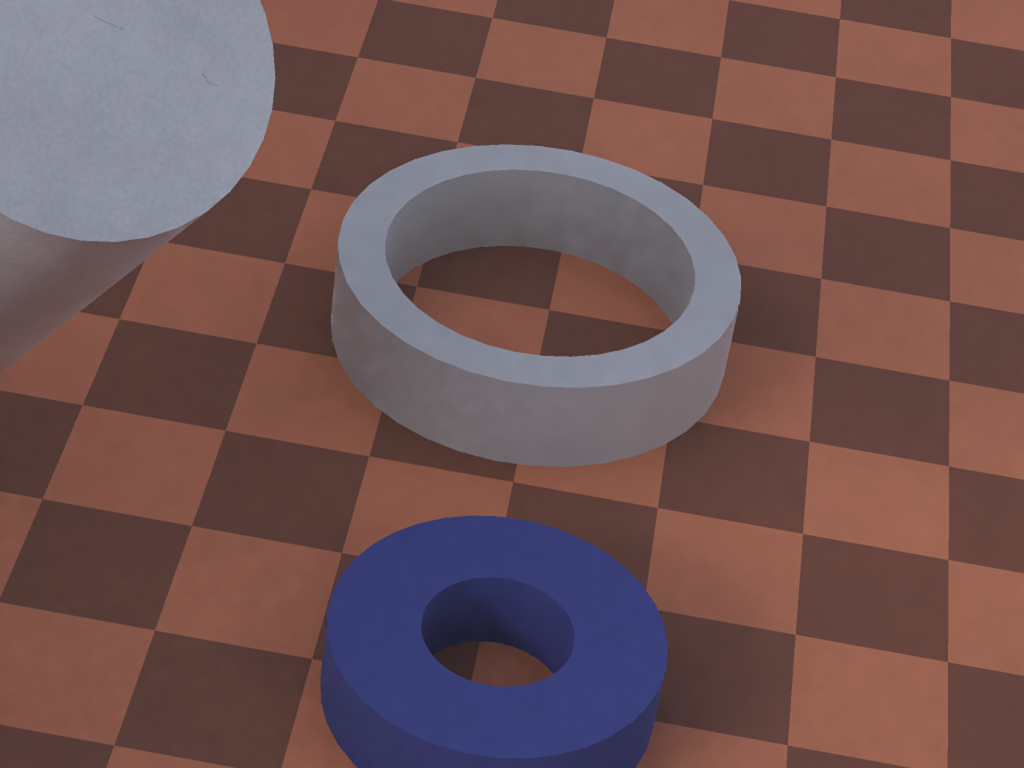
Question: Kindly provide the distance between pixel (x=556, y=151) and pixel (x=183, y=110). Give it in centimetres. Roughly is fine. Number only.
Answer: 24

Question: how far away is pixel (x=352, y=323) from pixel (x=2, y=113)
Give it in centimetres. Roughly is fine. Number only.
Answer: 20

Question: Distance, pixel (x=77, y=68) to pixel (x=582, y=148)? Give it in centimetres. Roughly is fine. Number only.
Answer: 30

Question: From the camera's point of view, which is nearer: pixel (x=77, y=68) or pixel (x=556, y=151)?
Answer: pixel (x=77, y=68)

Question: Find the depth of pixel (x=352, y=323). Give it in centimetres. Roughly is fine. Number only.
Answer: 62

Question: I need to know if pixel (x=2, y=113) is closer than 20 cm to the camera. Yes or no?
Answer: no

